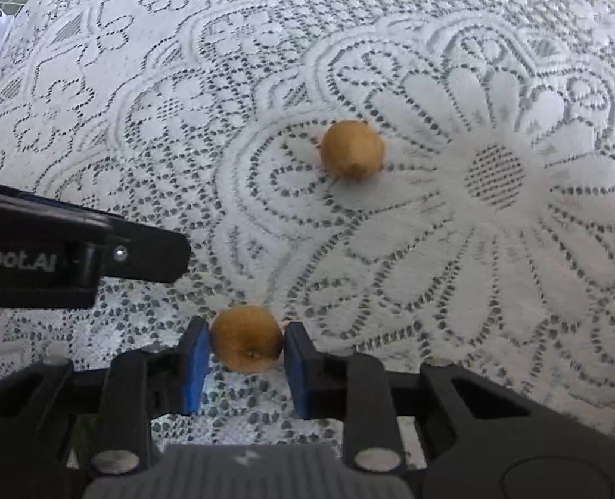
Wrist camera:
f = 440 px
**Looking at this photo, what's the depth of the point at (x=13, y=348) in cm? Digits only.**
19.0

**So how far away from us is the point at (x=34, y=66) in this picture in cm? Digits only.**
28.6

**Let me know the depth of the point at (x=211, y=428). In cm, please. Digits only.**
16.8

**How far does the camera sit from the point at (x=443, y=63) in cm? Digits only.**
23.1

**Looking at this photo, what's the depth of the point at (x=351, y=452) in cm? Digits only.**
6.2

